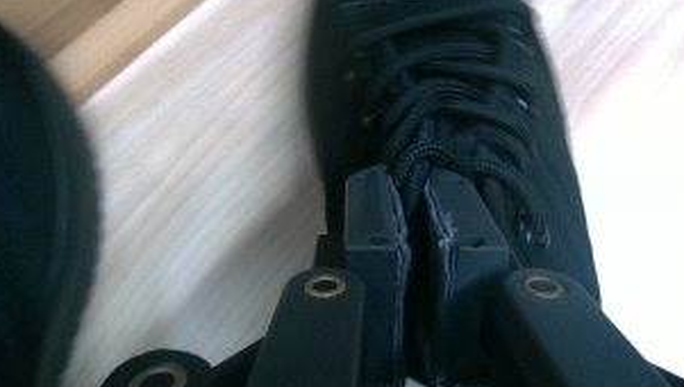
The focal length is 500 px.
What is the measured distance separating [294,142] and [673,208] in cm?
16.6

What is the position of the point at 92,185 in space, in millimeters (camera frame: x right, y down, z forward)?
(-106, -3, 212)

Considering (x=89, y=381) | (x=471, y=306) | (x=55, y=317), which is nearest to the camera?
(x=471, y=306)

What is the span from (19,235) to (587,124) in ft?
0.743

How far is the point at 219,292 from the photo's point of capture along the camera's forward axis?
205 mm

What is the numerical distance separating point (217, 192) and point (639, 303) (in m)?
0.181

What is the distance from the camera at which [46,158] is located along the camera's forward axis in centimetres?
18.3

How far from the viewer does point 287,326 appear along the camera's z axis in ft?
0.215

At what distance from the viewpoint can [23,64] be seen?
19.6 centimetres

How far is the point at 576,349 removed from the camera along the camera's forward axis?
0.059 m

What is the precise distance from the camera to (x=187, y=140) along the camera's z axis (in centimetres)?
22.2

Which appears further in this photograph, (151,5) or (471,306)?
(151,5)

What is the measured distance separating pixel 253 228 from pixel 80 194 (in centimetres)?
6.8

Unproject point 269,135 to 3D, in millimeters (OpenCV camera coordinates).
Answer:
(-32, -26, 221)

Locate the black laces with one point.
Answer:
(432, 149)

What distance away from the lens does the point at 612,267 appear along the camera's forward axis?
199 mm

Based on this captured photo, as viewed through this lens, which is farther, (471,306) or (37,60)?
(37,60)

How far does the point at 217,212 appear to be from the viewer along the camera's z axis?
0.700ft
